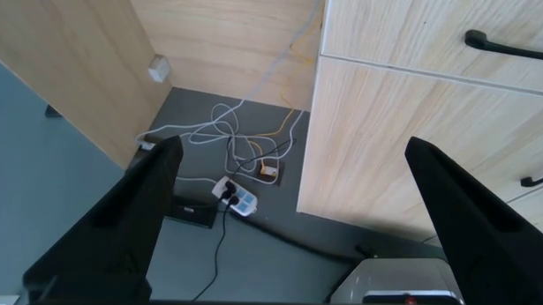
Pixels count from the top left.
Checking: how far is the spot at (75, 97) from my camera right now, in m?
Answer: Estimated at 0.867 m.
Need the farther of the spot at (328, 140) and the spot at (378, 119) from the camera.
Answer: Looks like the spot at (328, 140).
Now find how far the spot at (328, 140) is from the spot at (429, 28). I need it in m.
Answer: 0.283 m
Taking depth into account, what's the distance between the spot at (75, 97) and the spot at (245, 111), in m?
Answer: Just about 0.587 m.
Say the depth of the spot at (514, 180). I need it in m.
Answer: 0.542 m, roughly.
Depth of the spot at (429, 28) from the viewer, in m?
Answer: The camera is 0.334 m from the spot at (429, 28).
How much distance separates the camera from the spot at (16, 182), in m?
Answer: Approximately 1.110 m.
